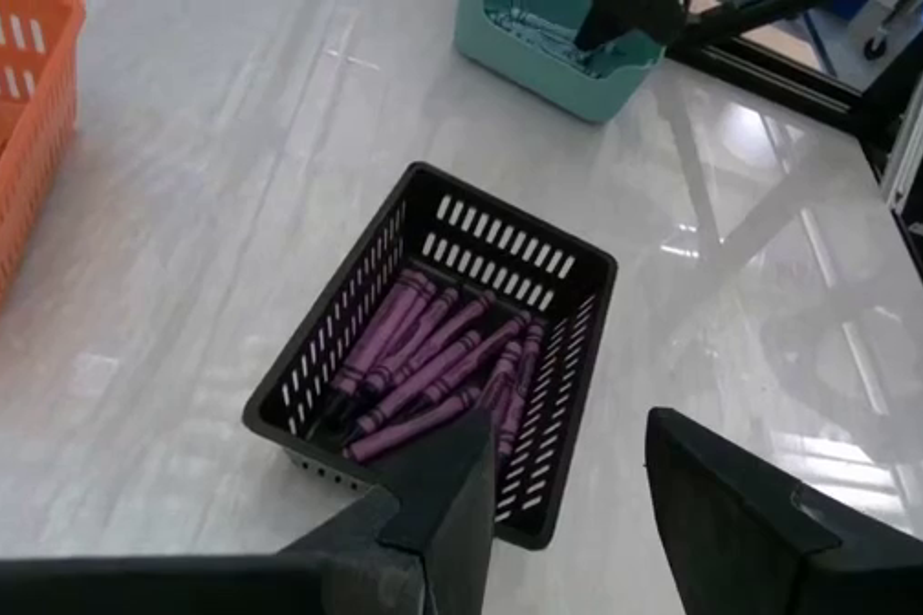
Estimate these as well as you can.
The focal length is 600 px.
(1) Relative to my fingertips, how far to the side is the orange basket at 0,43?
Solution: 9.6 in to the left
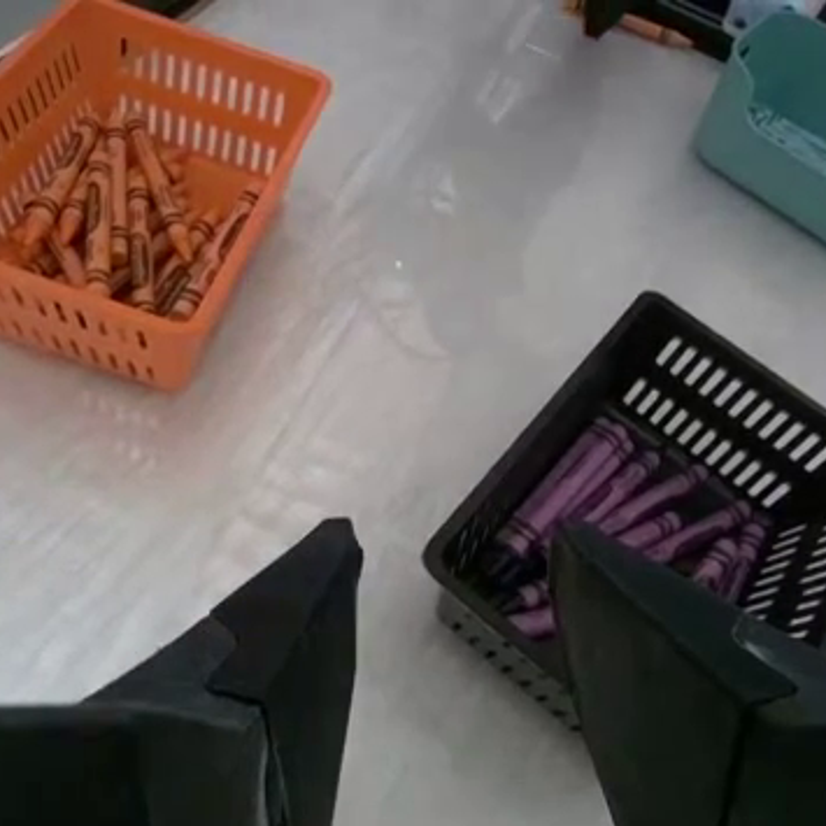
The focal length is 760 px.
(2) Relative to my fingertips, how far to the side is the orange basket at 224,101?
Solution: 3.2 in to the left
